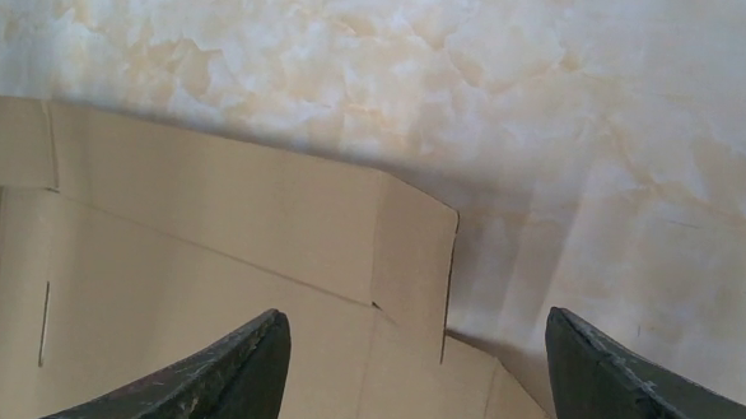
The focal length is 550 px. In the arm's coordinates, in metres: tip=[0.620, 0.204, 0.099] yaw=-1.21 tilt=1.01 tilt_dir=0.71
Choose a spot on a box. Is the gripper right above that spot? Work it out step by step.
Box: at (119, 232)
Where the gripper would land: (506, 305)
Gap right in the picture: about -0.245 m
Gap up in the picture: about 0.035 m
Picture right, in the arm's axes = (cos(yaw), sin(yaw)) = (cos(-1.21), sin(-1.21)) = (0.353, -0.936)
Picture up, in the arm's axes = (-sin(yaw), cos(yaw)) = (0.936, 0.353)
Move = gap right * picture right + gap up * picture up = -0.245 * (0.353, -0.936) + 0.035 * (0.936, 0.353) = (-0.054, 0.242) m
New position = tip + move = (0.620, 0.204) + (-0.054, 0.242) = (0.566, 0.446) m
Length of the move = sqrt((-0.054)^2 + 0.242^2) = 0.248 m
Lined up (within 0.02 m)? 0.248 >= 0.02, so no
